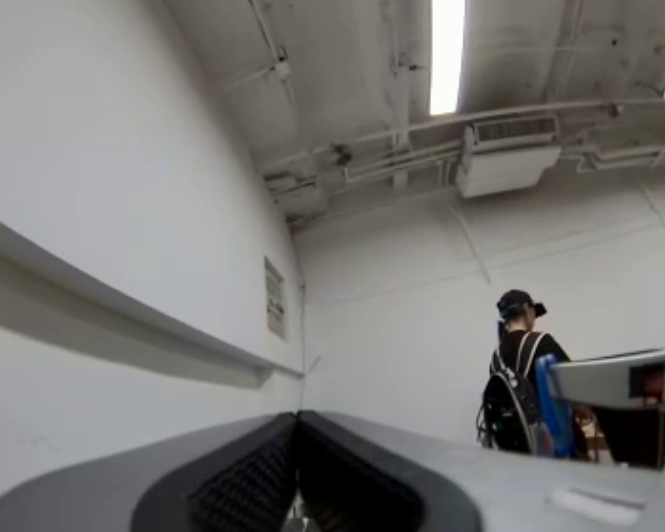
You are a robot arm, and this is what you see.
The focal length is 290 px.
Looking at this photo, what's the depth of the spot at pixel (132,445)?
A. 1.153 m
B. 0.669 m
B

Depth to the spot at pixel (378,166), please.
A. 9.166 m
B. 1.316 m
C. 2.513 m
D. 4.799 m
C

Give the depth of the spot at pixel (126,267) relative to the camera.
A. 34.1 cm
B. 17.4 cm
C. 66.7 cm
C

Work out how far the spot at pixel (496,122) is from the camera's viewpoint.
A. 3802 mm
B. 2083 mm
B

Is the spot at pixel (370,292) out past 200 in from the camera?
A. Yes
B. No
B

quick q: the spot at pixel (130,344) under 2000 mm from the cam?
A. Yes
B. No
A

